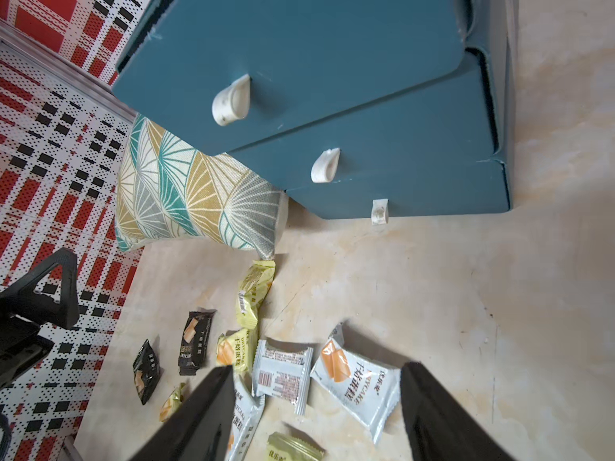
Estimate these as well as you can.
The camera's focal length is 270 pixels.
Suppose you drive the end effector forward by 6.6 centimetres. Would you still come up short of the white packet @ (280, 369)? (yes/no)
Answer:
Yes.
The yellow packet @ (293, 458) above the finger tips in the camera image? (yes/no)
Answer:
No.
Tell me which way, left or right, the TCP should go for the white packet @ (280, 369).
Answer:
Left.
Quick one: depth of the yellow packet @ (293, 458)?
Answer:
Around 23 centimetres.
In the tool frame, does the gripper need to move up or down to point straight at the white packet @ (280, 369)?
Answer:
Down.
